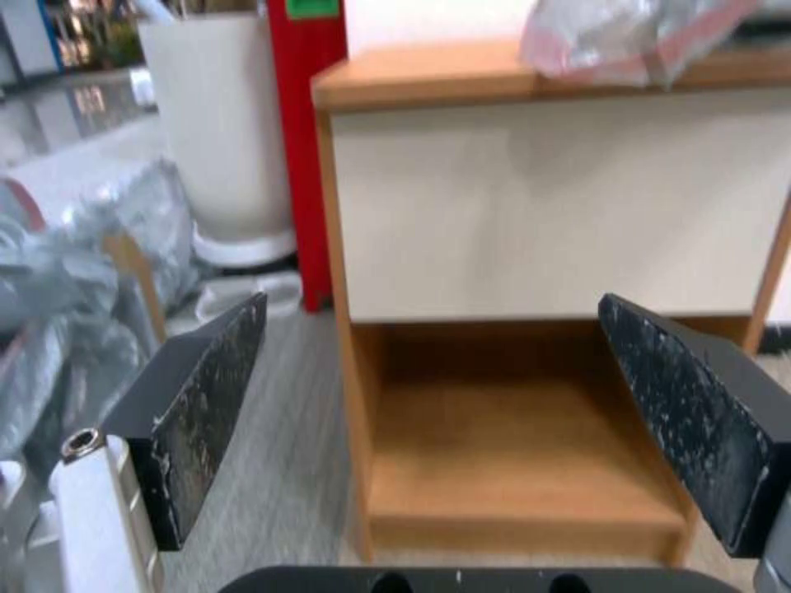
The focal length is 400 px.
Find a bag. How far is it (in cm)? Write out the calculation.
Position in the image: (626, 35)
Edges: (521, 44), (718, 44)
Size in pixels = 718 - 521 = 197 px
Real size ~ 13.3 cm
Distance = focal length * real size / size in pixels = 400 * 13.3 / 197 = 27.0 cm
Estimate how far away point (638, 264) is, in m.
0.34
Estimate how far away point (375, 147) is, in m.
0.32
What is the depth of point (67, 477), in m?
0.07
